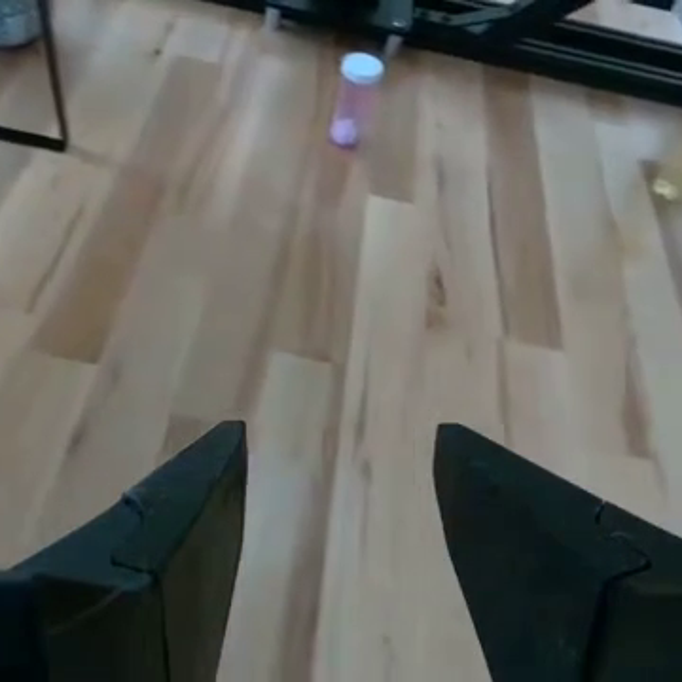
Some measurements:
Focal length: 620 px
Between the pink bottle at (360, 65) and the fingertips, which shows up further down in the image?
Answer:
The fingertips.
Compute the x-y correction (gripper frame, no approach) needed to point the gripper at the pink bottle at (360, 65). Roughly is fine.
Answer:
3 centimetres to the right, 9 centimetres up.
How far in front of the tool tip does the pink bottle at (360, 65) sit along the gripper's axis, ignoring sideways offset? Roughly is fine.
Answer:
Around 35 centimetres.
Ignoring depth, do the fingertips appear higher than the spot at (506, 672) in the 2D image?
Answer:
Yes.
